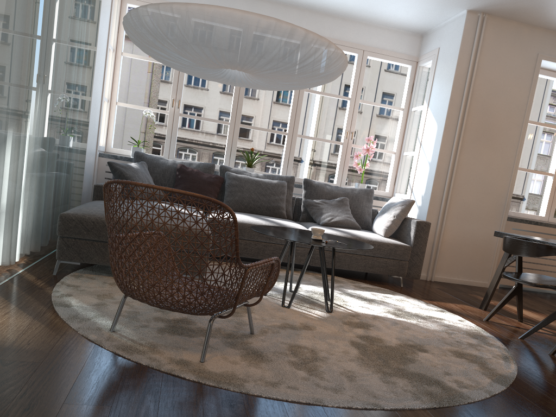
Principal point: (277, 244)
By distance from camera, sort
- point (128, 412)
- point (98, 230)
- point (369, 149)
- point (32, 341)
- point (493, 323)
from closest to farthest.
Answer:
1. point (128, 412)
2. point (32, 341)
3. point (98, 230)
4. point (493, 323)
5. point (369, 149)

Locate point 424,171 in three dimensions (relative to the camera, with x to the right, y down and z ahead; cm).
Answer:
(162, -81, 528)

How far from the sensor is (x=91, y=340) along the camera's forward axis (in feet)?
6.86

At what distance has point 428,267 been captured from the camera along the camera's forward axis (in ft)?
17.1

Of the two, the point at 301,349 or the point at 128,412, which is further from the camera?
the point at 301,349

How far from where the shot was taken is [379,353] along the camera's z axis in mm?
2509

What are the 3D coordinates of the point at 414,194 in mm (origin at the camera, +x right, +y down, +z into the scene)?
(1551, -574, 5454)

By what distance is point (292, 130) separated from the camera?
5.66m

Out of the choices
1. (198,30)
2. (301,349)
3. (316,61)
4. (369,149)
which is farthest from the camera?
(369,149)

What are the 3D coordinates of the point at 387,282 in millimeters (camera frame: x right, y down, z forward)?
(1076, 368, 4720)

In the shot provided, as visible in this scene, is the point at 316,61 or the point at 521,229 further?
the point at 521,229

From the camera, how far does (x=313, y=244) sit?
9.39ft

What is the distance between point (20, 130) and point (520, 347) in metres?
3.29

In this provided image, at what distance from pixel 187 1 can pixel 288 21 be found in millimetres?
1135

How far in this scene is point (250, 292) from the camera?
218 centimetres

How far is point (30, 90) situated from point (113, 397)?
2.00 meters

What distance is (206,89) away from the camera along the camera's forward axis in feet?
193

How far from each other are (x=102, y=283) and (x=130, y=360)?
118 cm

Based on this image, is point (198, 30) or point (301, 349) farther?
point (198, 30)

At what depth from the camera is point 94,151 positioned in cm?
480

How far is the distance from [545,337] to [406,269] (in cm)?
137

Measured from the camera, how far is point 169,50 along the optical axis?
2887 mm

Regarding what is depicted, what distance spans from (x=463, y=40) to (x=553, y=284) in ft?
9.20
